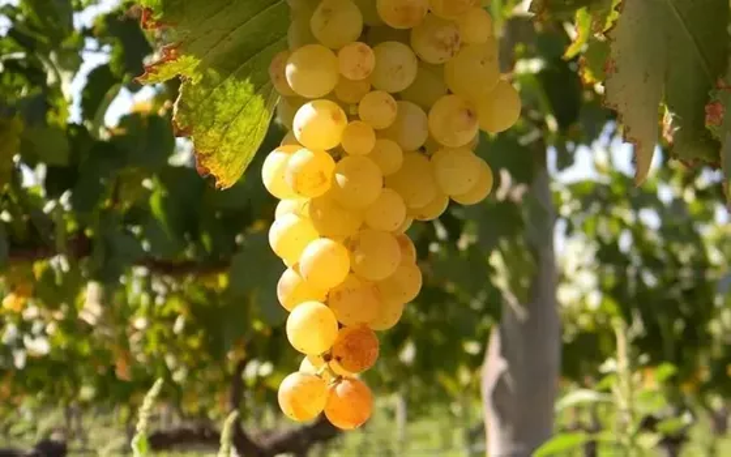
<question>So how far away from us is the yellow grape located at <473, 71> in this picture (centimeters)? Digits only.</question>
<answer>37.5</answer>
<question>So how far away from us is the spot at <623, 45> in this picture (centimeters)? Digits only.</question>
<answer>38.0</answer>
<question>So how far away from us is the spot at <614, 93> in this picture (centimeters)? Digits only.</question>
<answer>38.0</answer>
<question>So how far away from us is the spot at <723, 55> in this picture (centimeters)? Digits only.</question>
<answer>40.5</answer>
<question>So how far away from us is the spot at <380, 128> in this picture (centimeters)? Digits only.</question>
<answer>36.4</answer>
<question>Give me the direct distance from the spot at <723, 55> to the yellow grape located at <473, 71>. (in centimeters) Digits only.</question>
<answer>7.8</answer>
